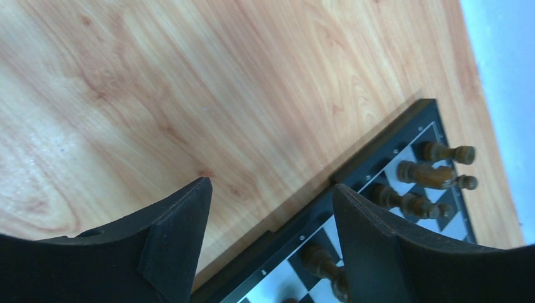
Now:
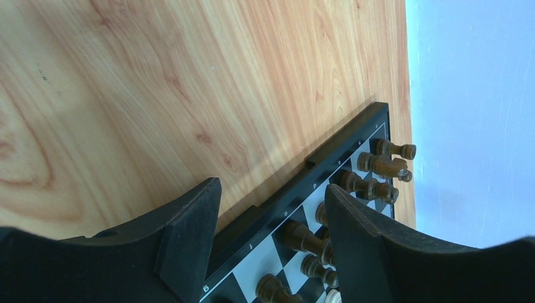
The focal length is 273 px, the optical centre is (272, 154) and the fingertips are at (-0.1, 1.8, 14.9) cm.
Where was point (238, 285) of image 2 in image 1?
out of view
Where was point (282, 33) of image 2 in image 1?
[278, 56]
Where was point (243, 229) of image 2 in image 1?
[257, 253]
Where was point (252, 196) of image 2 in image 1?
[269, 221]
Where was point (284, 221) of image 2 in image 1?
[302, 245]
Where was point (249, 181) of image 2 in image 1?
[262, 207]
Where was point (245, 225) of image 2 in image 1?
[259, 249]
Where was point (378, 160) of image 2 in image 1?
[418, 170]
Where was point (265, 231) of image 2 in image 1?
[280, 255]
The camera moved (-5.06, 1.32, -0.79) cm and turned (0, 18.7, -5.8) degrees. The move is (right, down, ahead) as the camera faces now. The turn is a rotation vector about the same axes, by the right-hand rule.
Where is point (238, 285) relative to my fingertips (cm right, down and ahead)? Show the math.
Same point in image 1: out of view, so can't triangulate
Depth ≈ 15.6 cm
Right of the camera = (x - centre x) · depth / focal length = (238 - 272) · 15.6 / 273 = -1.9 cm
Down from the camera = (y - centre y) · depth / focal length = (285 - 154) · 15.6 / 273 = 7.5 cm
Offset = (right, down, depth) - fingertips = (-1.9, 7.5, 15.6) - (-0.1, 1.8, 14.9) = (-1.8, 5.7, 0.7) cm
Would the fingertips close on that exact spot? no
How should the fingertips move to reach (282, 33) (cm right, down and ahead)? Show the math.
Same point in image 1: (278, 56)
Lens distortion: small
Without the rotation = (278, 56) rotated by (0, -18.7, 5.8) degrees = (197, 48)
Shift in x = 197 - 282 = -85 px
Pixels from centre = 197 - 272 = -75 px
Depth = (focal length · move right - pixels from centre · move ahead) / shift = (273 · (-5.06) - (-75) · (-0.79)) / (-85) = (-1381.38 - 59.25) / (-85) = -1440.63 / (-85) = 16.9 cm
Right of the camera = (x - centre x) · depth / focal length = (282 - 272) · 16.9 / 273 = 0.6 cm
Down from the camera = (y - centre y) · depth / focal length = (33 - 154) · 16.9 / 273 = -7.5 cm
Offset = (right, down, depth) - fingertips = (0.6, -7.5, 16.9) - (-0.1, 1.8, 14.9) = (0.7, -9.3, 2.0) cm
Would the fingertips close on that exact spot? no
